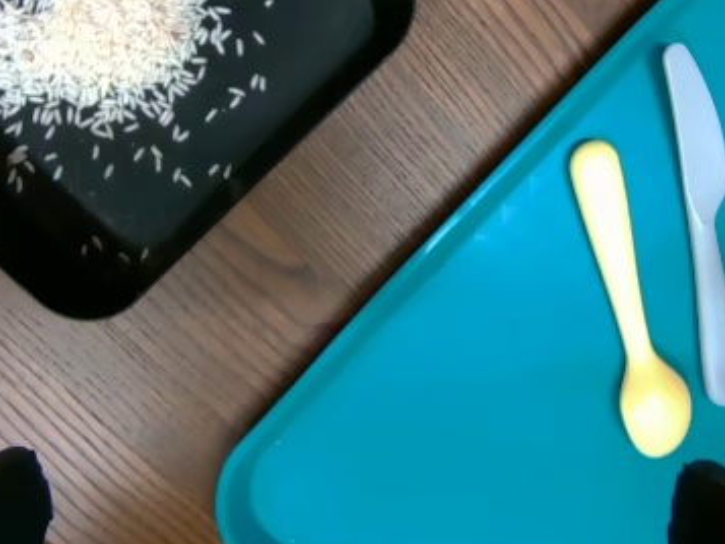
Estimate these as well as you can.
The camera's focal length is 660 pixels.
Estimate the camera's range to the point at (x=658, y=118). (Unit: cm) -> approximately 29 cm
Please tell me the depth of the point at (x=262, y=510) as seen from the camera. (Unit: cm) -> approximately 32 cm
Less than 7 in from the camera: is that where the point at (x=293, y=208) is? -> no
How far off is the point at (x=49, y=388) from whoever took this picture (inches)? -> approximately 12 in
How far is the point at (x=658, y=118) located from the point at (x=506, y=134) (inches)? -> approximately 3 in
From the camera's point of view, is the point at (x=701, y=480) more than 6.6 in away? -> no
